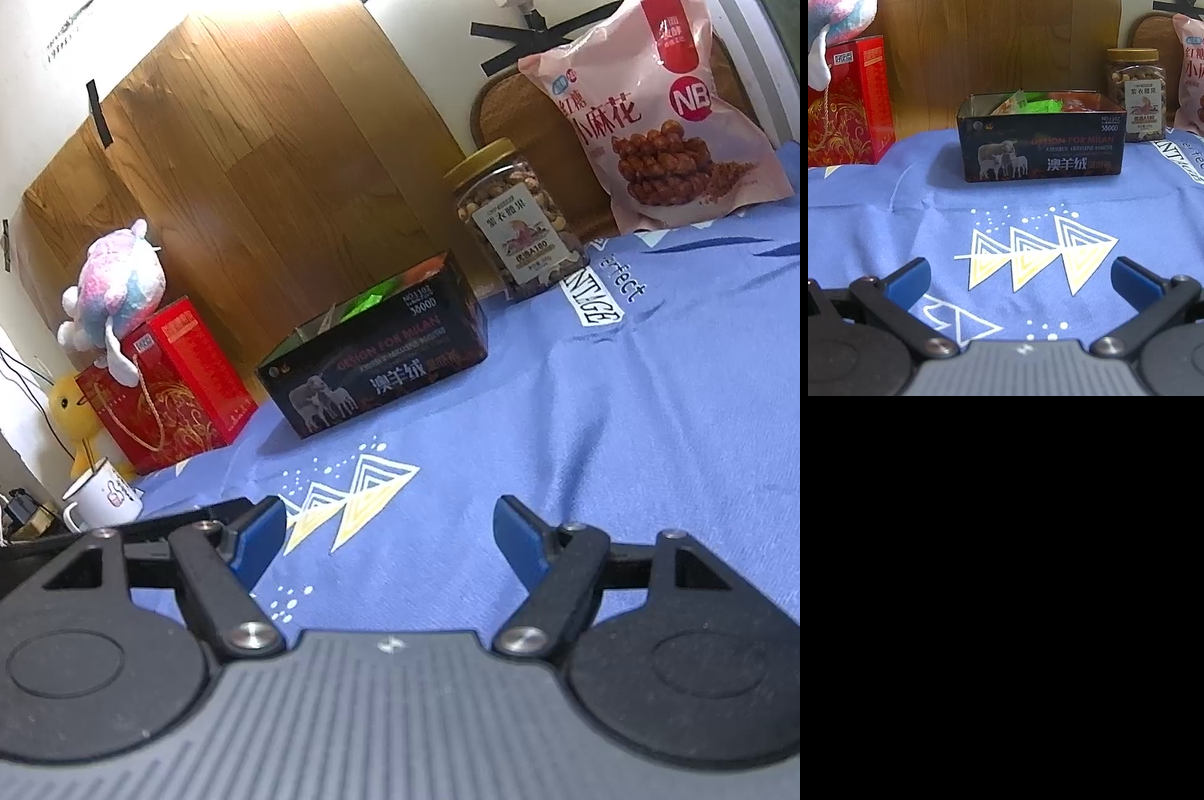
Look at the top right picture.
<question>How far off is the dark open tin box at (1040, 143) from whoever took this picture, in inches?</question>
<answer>The camera is 13.2in from the dark open tin box at (1040, 143).</answer>
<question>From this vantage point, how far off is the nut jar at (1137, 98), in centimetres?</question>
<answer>Close to 41.9cm.</answer>
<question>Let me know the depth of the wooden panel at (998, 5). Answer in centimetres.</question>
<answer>Depth: 40.5cm.</answer>
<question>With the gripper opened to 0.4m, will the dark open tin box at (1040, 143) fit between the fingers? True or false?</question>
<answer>true</answer>
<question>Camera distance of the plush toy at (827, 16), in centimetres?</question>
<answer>Estimated at 26.3cm.</answer>
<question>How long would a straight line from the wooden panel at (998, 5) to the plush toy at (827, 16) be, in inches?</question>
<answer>I'd say 10.7in.</answer>
